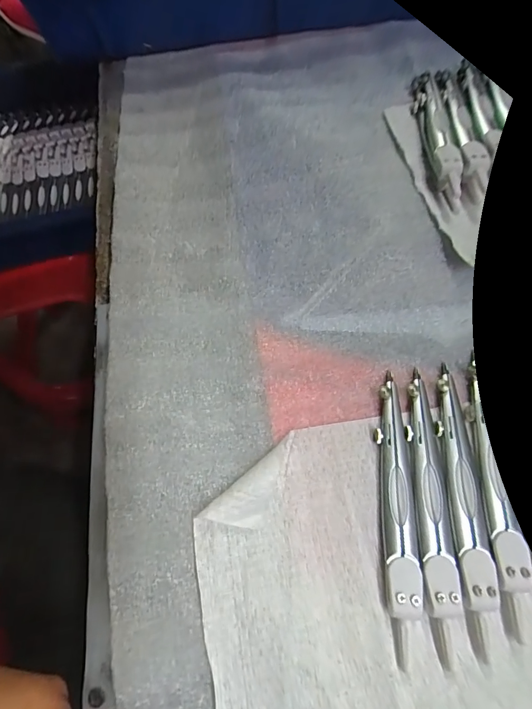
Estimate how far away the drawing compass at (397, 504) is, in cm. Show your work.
Opposite edges: (382, 386), (412, 667)
Real span ~ 13.5 cm
Span in pixels = sqrt((412 - 382)**2 + (667 - 386)**2) = 283 px
Focal length ~ 400 px
Distance = focal length * real span / span in pixels = 400 * 13.5 / 283 = 19.1 cm
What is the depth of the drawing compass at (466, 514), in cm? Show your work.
Opposite edges: (442, 369), (497, 659)
Real span ~ 14.0 cm
Span in pixels = sqrt((497 - 442)**2 + (659 - 369)**2) = 295 px
Distance = focal length * real span / span in pixels = 400 * 14.0 / 295 = 19.0 cm
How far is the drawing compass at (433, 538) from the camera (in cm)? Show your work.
Opposite edges: (411, 379), (457, 670)
Real span ~ 13.9 cm
Span in pixels = sqrt((457 - 411)**2 + (670 - 379)**2) = 295 px
Distance = focal length * real span / span in pixels = 400 * 13.9 / 295 = 18.8 cm
